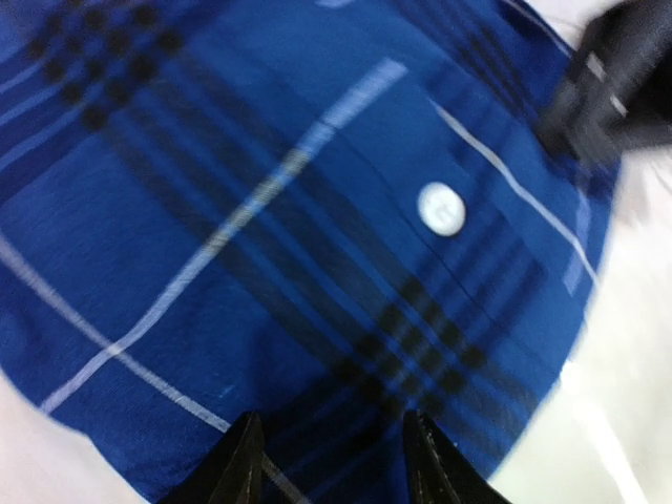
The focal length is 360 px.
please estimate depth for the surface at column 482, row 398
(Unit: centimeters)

approx. 10.4 centimeters

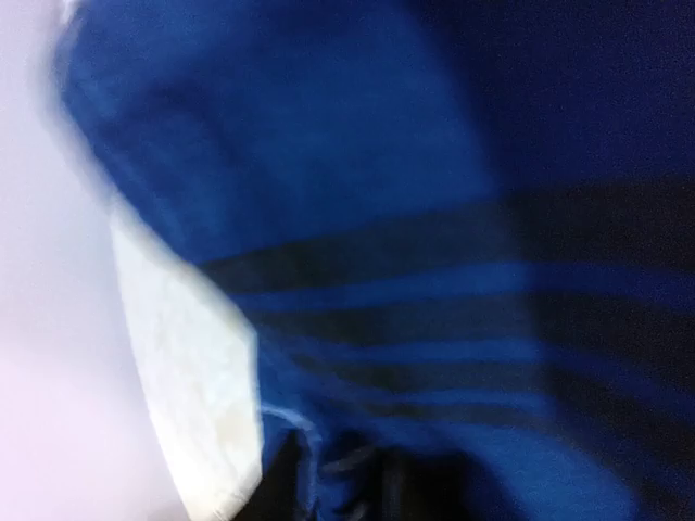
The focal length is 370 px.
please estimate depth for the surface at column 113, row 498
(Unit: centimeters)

approx. 33.3 centimeters

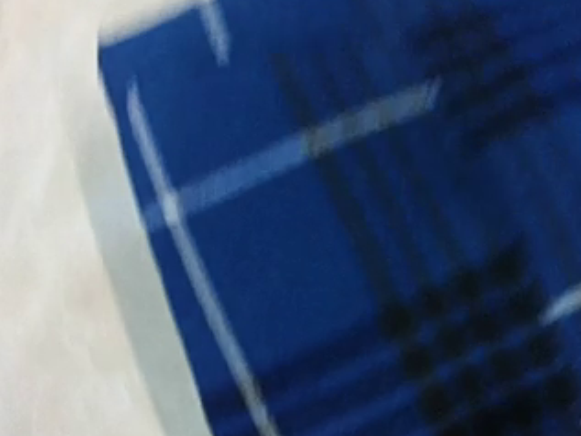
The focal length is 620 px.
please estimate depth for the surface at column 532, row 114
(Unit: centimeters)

approx. 14.3 centimeters

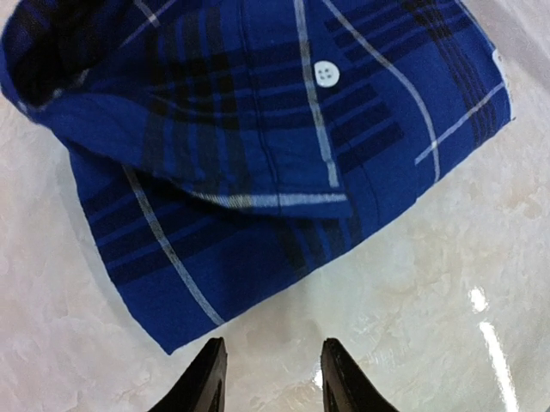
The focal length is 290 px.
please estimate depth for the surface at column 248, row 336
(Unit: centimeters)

approx. 13.8 centimeters

